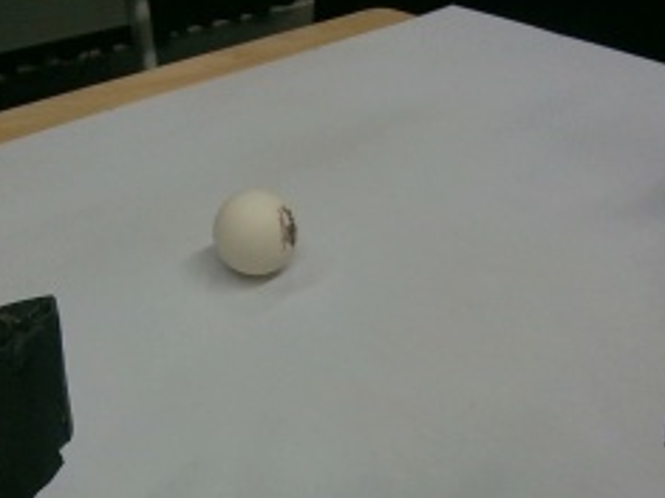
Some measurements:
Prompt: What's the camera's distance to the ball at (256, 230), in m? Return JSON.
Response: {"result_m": 0.274}

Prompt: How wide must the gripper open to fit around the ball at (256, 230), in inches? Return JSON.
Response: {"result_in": 1.5}

